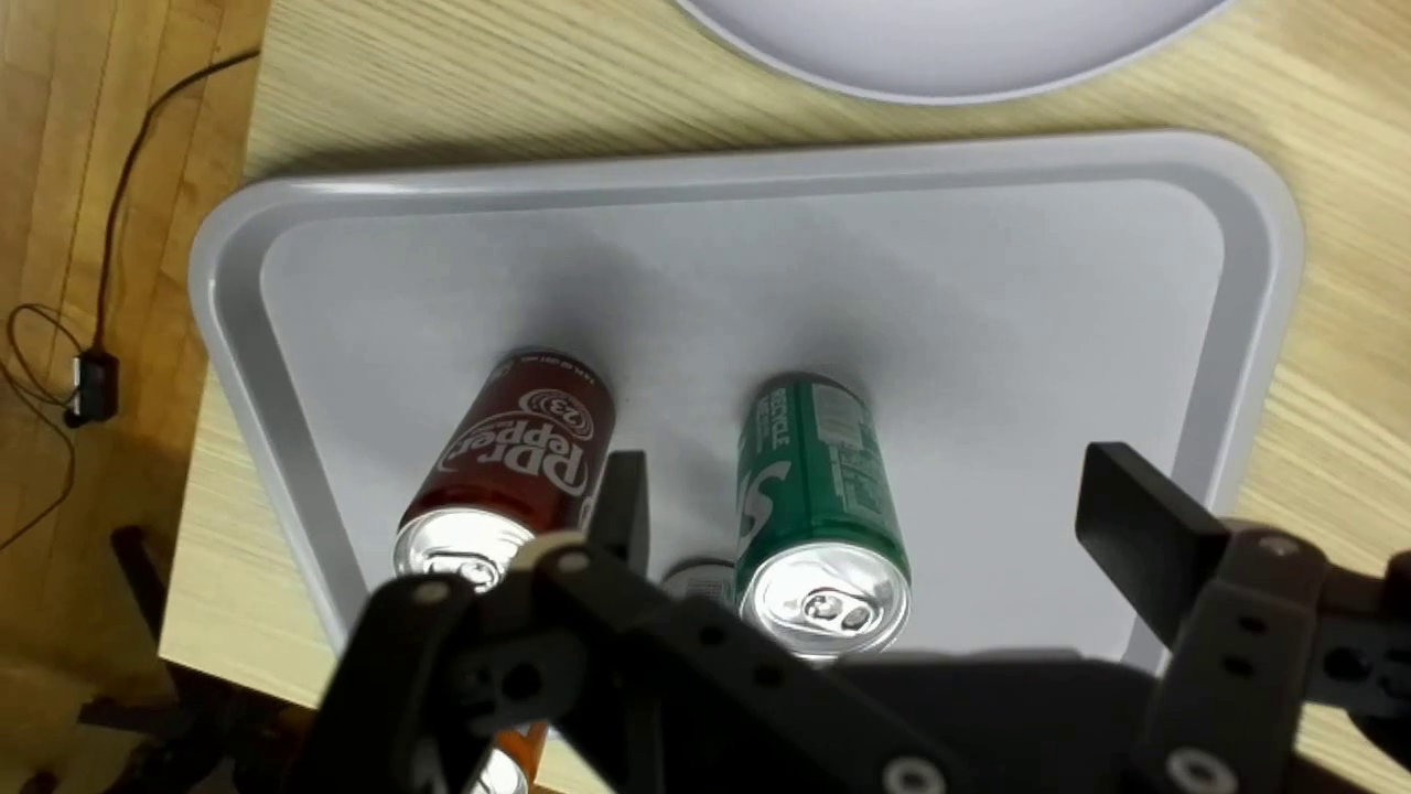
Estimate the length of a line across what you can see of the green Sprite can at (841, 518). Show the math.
Physical size ≈ 5.3 cm
Edge pixels: (737, 510), (898, 523)
Size in the image = √((898 - 737)² + (523 - 510)²) = 162 px
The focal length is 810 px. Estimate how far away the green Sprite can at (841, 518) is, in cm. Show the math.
Depth = focal length × physical size / size in the image = 810 × 5.3 / 162 = 26.5 cm
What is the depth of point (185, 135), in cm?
102.5
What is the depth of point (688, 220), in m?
0.301
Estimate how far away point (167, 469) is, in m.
1.285
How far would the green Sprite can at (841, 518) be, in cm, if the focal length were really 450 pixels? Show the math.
Depth = focal length × physical size / size in the image = 450 × 5.3 / 162 = 14.7 cm
